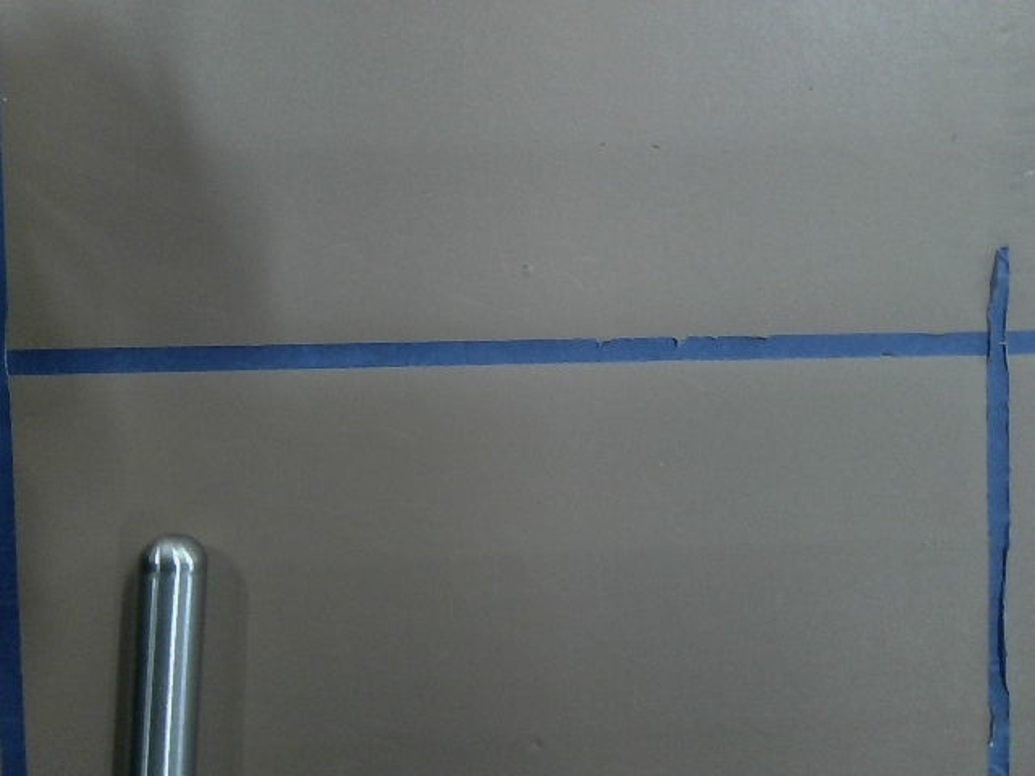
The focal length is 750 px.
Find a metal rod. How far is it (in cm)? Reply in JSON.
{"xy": [170, 615], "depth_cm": 27.7}
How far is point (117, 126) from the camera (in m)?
0.290
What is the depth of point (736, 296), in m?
0.305
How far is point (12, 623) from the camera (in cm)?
29.1
